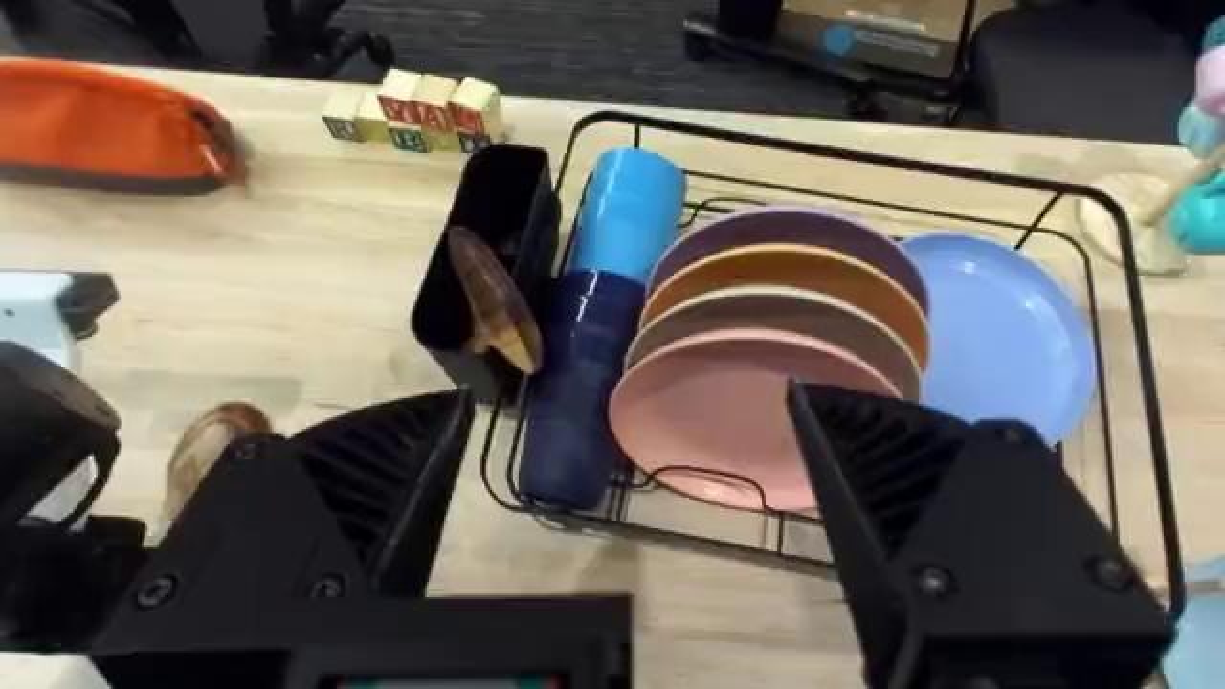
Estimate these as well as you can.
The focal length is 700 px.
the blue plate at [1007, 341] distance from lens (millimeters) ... 521
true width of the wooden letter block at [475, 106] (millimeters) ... 41
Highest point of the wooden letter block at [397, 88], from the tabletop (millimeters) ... 59
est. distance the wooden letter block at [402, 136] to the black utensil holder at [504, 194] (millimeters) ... 166
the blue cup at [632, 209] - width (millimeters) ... 67
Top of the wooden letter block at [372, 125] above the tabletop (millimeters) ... 30
